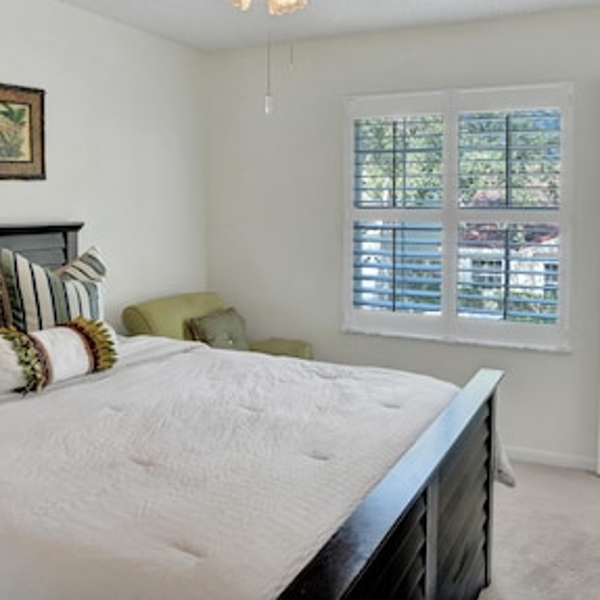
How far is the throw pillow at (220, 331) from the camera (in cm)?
392.8
